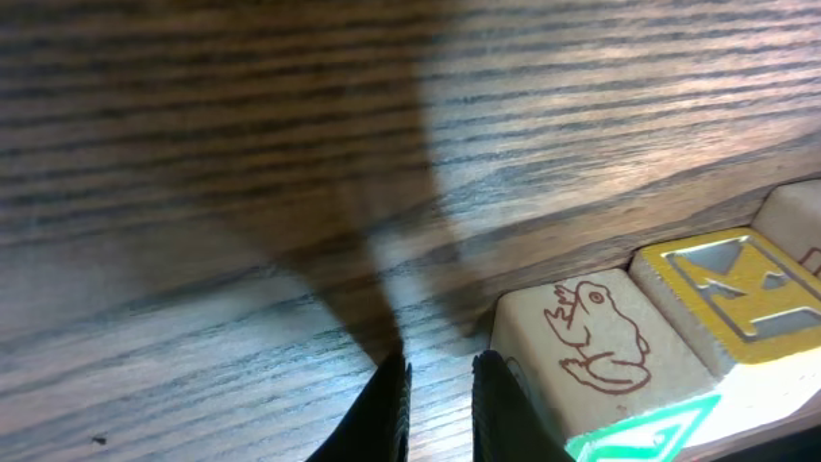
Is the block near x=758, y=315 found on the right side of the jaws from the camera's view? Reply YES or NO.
YES
